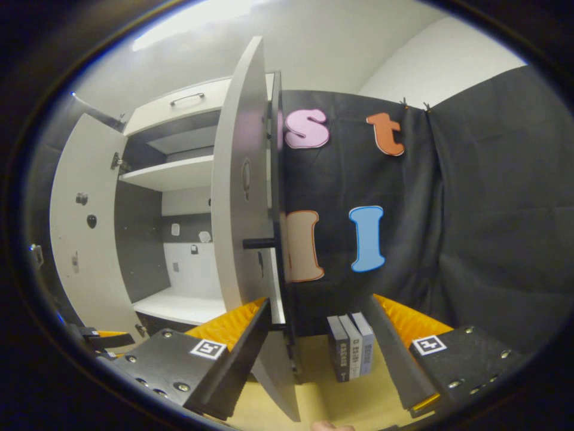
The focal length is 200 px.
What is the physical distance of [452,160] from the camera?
0.590 metres

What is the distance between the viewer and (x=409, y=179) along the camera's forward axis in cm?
68.2

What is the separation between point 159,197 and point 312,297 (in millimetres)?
793

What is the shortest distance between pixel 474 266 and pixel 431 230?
10.50 inches

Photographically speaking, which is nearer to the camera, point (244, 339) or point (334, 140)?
point (244, 339)

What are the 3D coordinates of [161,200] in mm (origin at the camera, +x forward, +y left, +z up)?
(711, 562, 77)

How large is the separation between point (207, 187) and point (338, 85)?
7.703 ft

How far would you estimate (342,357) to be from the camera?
13.29 inches

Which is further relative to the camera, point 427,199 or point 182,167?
point 427,199

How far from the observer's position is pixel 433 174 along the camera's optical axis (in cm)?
65.4

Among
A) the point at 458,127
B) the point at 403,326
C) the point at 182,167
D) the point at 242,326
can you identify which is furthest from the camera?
the point at 458,127

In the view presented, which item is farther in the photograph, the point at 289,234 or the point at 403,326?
the point at 289,234

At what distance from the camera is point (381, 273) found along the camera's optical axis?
2.180 feet

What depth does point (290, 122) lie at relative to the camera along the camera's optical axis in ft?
2.460

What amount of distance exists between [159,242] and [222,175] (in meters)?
0.761

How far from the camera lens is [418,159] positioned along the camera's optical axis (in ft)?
2.251

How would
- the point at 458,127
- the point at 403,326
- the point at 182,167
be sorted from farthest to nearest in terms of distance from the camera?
the point at 458,127 → the point at 182,167 → the point at 403,326

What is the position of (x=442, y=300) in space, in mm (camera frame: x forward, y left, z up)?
(558, -677, -439)

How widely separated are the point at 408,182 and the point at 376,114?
43.8cm

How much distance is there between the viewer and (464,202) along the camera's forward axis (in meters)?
0.521

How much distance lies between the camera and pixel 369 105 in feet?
2.553

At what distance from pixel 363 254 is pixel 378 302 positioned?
602mm

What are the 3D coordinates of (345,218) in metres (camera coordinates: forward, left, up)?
(0.690, -0.221, -0.011)
